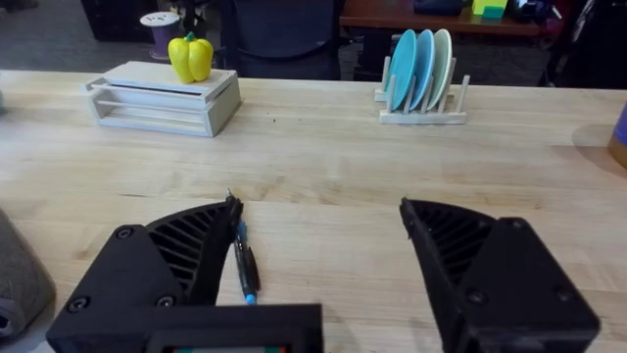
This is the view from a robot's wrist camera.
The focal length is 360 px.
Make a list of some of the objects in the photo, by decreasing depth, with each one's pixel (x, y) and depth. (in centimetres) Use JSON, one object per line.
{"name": "brown wooden desk", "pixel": [376, 20], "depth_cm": 143.5}
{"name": "black office chair", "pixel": [298, 39], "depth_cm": 136.3}
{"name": "wooden dish rack", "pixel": [440, 115], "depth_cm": 53.2}
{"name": "white wooden box", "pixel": [141, 95], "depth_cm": 52.1}
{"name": "blue plate", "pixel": [403, 65], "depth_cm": 48.8}
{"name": "yellow bell pepper", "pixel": [190, 57], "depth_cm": 48.7}
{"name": "blue plate", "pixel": [424, 59], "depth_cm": 46.9}
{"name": "brown wooden desk", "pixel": [321, 183], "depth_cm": 43.5}
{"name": "blue and black pen", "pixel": [248, 274], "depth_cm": 32.5}
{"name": "gray fabric object", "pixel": [25, 289], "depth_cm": 28.2}

